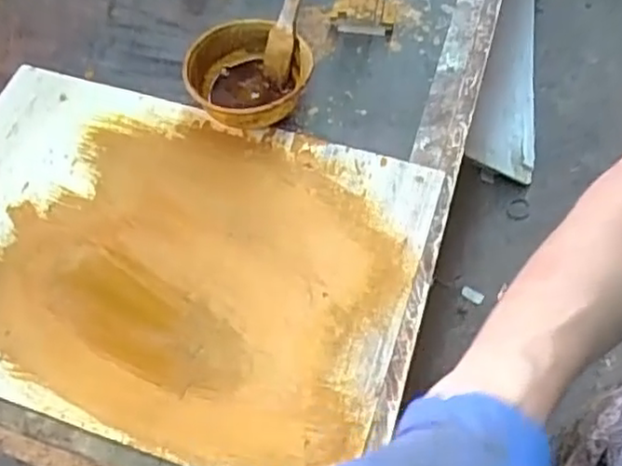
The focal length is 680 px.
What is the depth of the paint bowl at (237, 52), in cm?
65.2
